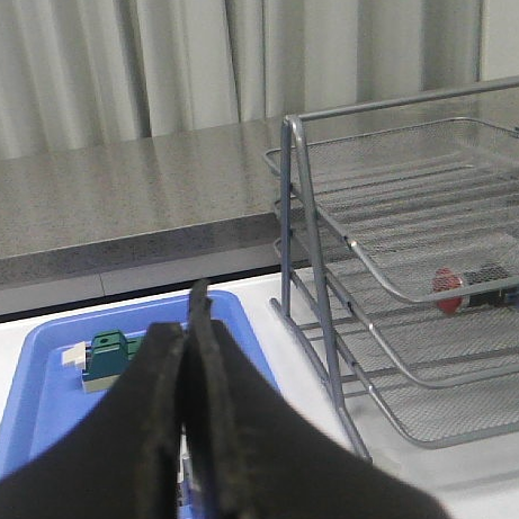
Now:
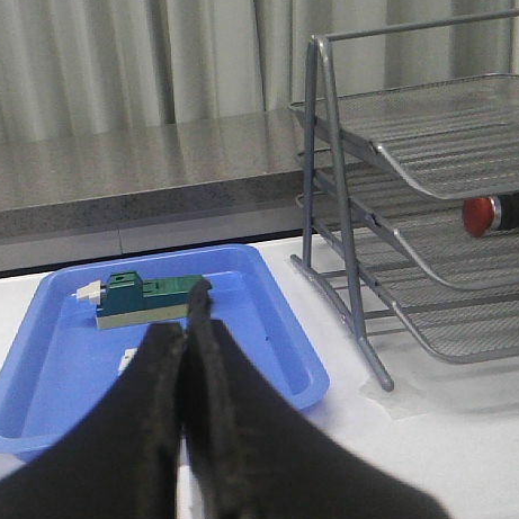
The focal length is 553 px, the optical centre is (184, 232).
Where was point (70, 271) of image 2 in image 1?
[54, 325]
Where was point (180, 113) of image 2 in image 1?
[156, 122]
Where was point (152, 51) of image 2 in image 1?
[126, 67]
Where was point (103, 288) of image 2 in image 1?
[88, 350]
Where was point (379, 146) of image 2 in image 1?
[353, 243]
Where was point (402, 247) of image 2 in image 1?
[378, 342]
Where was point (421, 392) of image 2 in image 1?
[396, 465]
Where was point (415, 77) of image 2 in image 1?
[388, 83]
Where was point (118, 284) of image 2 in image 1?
[103, 348]
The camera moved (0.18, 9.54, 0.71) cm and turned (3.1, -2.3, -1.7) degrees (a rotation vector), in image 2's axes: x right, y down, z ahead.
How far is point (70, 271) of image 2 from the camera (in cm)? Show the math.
In image 1: (54, 325)
Lens distortion: small
Without the rotation = (54, 325) rotated by (-3.1, 2.3, 1.7) degrees = (73, 352)
Shift in y = 352 - 271 = 81 px
Pixels from centre = 352 - 232 = 120 px
Depth = (focal length × move down - pixels from centre × move ahead) / shift = (553 × 9.54 - 120 × 0.71) / 81 = (5275.62 - 85.2) / 81 = 5190.42 / 81 = 64.1 cm
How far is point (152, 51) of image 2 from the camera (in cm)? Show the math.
In image 1: (126, 67)
Lens distortion: small
Without the rotation = (126, 67) rotated by (-3.1, 2.3, 1.7) degrees = (153, 98)
Shift in y = 98 - 51 = 47 px
Pixels from centre = 98 - 232 = -134 px
Depth = (focal length × move down - pixels from centre × move ahead) / shift = (553 × 9.54 - (-134) × 0.71) / 47 = (5275.62 - (-95.14)) / 47 = 5370.76 / 47 = 114.3 cm
